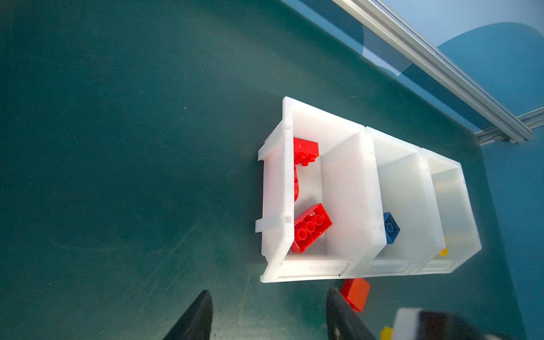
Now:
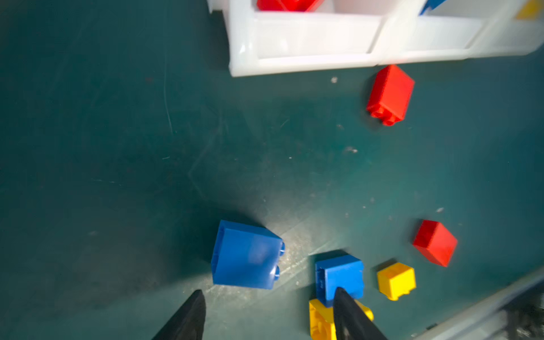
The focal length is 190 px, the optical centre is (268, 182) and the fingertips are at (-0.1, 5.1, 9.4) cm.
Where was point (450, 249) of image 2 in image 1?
out of view
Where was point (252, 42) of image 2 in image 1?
[277, 273]
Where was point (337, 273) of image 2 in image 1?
out of view
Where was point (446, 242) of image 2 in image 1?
out of view
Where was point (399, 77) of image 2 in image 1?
[361, 281]
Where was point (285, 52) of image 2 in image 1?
[293, 275]
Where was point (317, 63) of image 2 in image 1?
[310, 279]
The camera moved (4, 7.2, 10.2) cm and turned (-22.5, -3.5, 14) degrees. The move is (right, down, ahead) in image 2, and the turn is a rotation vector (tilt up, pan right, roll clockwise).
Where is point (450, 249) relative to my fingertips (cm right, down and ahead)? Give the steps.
Same point in image 1: out of view, so can't triangulate
Estimated depth ≈ 20.5 cm
Right of the camera ≈ 19.6 cm
Down from the camera ≈ 6.7 cm
Offset = (right, down, depth) - fingertips = (19.6, 6.7, 20.5) - (-0.1, 5.1, 9.4) = (19.7, 1.6, 11.1) cm
Between the fingers? no
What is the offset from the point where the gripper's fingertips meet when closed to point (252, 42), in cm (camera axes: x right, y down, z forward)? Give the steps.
Same point in image 1: (277, 273)
Lens distortion: small, but non-square pixels can throw off triangulation
Estimated depth ≈ 10.3 cm
Right of the camera ≈ -0.9 cm
Down from the camera ≈ -7.1 cm
Offset = (right, down, depth) - fingertips = (-0.9, -7.1, 10.3) - (-0.1, 5.1, 9.4) = (-0.8, -12.2, 0.9) cm
Between the fingers? no
